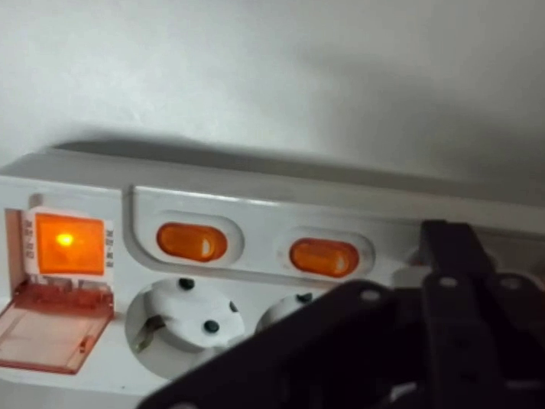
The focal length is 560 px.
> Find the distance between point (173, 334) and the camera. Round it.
0.21 m
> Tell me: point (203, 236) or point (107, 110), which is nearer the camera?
point (203, 236)
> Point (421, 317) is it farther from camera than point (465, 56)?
no
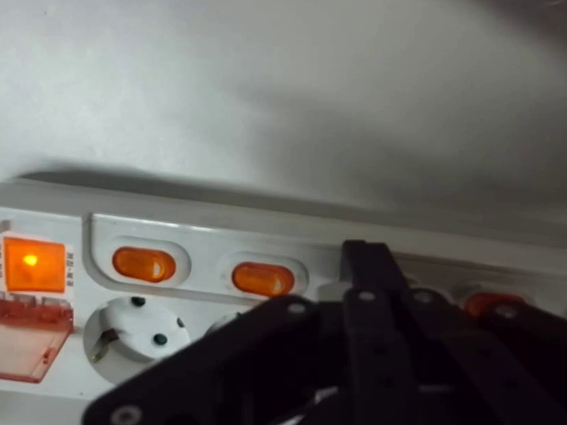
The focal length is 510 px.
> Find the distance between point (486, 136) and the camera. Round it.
0.20 m
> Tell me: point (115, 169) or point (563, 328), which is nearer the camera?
point (563, 328)
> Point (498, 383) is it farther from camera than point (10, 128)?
no
